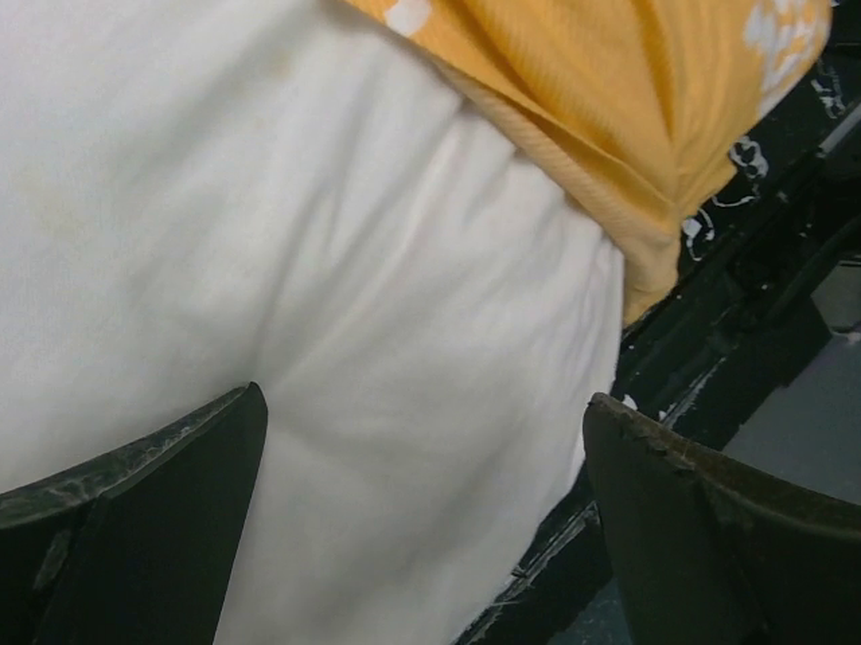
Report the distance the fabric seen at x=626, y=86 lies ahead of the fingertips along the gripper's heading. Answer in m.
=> 0.092 metres in the pointing direction.
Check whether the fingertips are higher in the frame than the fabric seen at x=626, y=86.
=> No.
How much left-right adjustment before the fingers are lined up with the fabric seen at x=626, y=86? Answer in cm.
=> 6.4 centimetres right, more or less.
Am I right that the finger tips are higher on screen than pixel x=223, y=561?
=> Yes.
